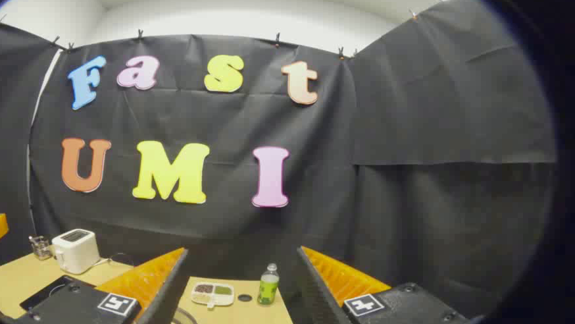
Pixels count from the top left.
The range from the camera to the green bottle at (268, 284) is 58.6 cm.
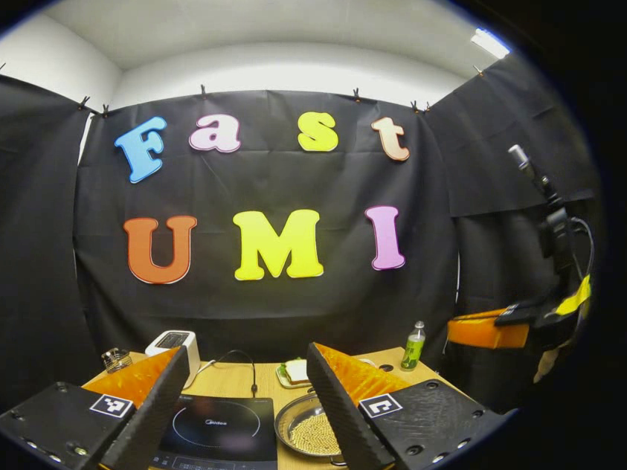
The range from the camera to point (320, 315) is 90.9 cm.
